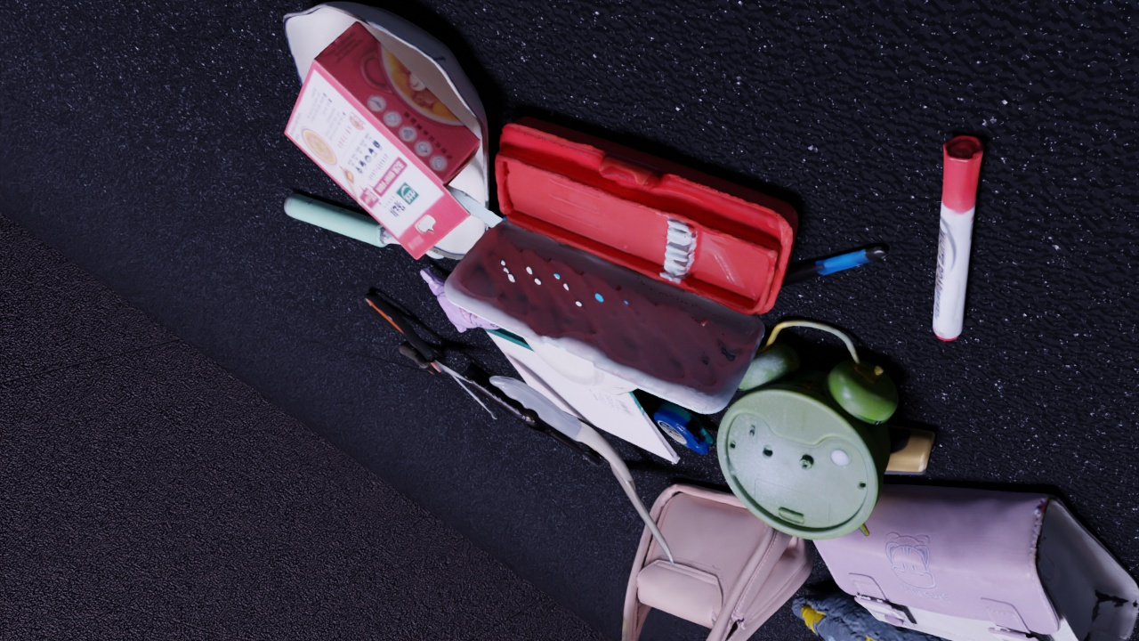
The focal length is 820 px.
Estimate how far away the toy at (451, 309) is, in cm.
80.9
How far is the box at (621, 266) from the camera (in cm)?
49.9
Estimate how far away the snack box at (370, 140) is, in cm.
53.6
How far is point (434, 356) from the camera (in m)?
1.01
